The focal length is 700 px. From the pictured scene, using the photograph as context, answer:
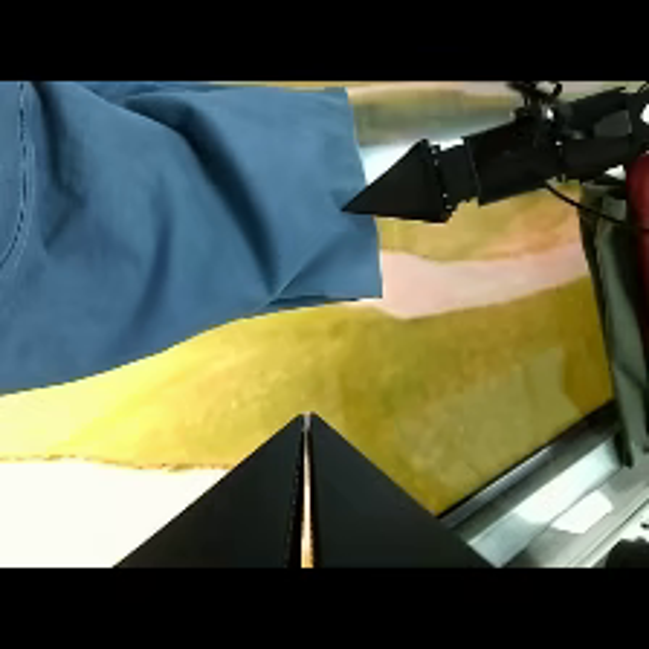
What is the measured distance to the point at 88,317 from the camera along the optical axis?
16.33 inches

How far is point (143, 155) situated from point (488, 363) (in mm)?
433

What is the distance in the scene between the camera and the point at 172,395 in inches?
20.08

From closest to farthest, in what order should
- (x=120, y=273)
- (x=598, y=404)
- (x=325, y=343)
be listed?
(x=120, y=273)
(x=325, y=343)
(x=598, y=404)

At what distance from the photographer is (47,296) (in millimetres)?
397

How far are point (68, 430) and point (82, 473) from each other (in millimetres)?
31

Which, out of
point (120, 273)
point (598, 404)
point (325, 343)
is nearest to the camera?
point (120, 273)

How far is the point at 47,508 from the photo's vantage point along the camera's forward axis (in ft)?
1.487

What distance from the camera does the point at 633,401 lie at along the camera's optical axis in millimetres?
813

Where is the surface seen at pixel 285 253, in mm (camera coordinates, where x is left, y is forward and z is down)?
(12, 498, -59)

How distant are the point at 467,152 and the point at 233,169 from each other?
17.8cm

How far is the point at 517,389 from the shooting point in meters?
0.745

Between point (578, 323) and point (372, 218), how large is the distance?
0.372 m

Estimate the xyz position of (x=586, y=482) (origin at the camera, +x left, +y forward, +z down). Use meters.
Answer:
(-0.321, 0.787, 0.166)

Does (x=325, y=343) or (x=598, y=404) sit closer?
(x=325, y=343)

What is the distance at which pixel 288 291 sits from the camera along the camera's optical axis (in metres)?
0.530

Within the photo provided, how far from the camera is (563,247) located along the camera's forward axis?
0.811 meters

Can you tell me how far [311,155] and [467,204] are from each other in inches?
9.76

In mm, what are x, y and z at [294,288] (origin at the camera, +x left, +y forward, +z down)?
(6, 532, -36)

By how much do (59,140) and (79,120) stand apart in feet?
0.059

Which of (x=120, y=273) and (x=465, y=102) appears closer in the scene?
(x=120, y=273)

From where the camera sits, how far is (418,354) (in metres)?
0.662
